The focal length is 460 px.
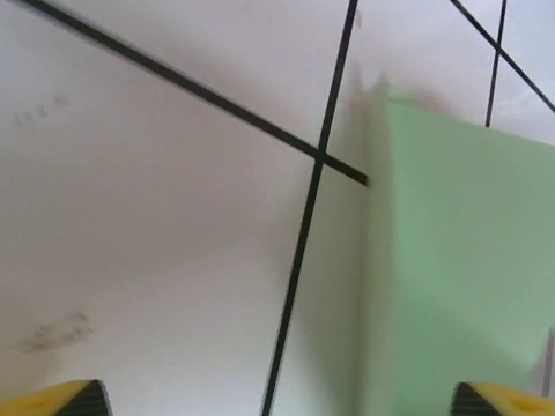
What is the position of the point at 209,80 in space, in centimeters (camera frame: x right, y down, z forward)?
(-1.9, -3.6, 13.1)

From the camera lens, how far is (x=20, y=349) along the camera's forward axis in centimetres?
9.7

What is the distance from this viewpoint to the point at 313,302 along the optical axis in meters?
0.15

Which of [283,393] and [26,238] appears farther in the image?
[283,393]

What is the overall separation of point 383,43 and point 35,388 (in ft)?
0.53

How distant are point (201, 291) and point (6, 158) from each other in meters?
0.06

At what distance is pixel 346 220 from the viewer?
162 millimetres

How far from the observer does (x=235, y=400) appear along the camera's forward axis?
12.9 cm

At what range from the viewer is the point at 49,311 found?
10.1 centimetres

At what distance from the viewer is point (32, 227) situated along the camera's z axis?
100 millimetres

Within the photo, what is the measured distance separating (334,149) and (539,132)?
167mm

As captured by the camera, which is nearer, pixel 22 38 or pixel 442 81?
pixel 22 38

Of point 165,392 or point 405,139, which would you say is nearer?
point 165,392

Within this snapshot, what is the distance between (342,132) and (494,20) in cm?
13.1

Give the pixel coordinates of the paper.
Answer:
(472, 268)

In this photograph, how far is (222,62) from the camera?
134 mm

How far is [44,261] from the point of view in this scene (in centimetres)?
10.1

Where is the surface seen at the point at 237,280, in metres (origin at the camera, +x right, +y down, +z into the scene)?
(-0.012, 0.021, 0.132)
